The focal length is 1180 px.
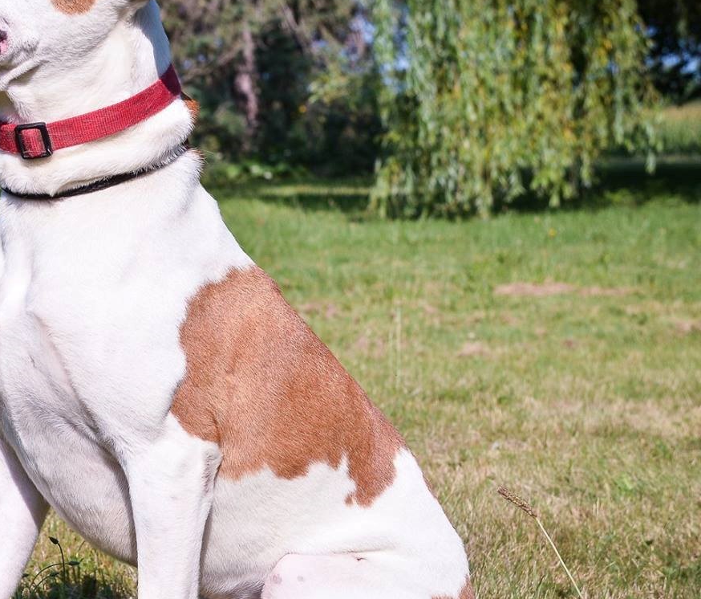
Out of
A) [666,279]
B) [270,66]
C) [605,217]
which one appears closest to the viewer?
[666,279]

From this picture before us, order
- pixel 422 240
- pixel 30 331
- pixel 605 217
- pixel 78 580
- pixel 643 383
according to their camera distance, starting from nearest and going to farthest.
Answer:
pixel 30 331
pixel 78 580
pixel 643 383
pixel 422 240
pixel 605 217

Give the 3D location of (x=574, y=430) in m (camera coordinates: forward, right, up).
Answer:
(5.88, 1.10, -0.65)

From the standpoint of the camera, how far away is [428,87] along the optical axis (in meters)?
14.6

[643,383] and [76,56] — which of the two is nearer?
[76,56]

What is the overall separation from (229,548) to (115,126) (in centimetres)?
97

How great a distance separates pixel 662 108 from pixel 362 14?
942cm

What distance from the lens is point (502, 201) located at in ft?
57.3

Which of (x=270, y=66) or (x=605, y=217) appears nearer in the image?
(x=605, y=217)

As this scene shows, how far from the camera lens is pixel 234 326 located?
2569 millimetres

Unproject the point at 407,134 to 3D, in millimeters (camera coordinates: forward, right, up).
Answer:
(15157, 720, 2100)

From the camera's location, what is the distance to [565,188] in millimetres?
15437

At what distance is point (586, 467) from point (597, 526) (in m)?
0.79

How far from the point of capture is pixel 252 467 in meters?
2.57

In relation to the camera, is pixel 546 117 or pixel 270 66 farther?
pixel 270 66

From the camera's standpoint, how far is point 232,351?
2554mm

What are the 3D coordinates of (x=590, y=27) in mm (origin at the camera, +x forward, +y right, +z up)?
(15503, 3068, 3485)

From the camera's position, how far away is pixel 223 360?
8.29ft

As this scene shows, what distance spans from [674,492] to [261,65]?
2481cm

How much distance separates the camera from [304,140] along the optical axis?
94.1ft

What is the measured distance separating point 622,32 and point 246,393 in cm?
1392

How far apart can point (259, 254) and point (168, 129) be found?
9510 mm

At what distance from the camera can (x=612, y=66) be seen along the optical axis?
1580 centimetres
